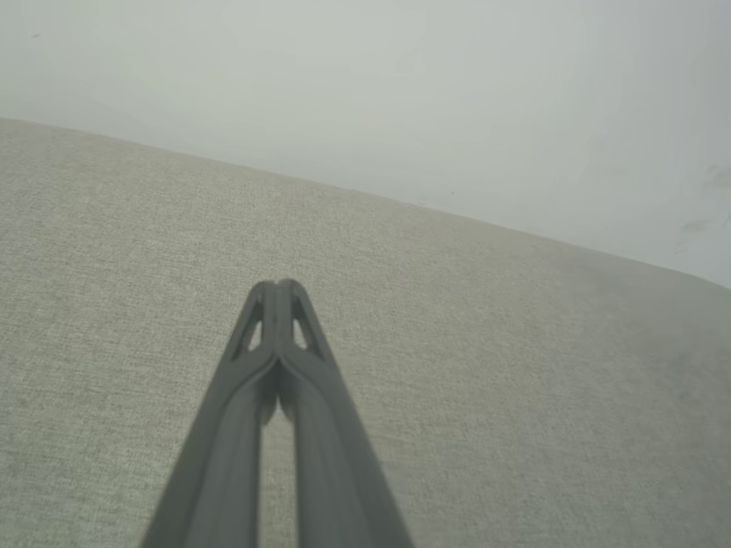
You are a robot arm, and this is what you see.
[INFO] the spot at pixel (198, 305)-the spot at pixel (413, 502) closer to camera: the spot at pixel (413, 502)
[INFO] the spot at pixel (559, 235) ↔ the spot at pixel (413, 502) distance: 67.0 cm
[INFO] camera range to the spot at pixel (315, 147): 62.3 cm
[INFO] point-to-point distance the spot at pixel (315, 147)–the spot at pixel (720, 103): 59.8 cm
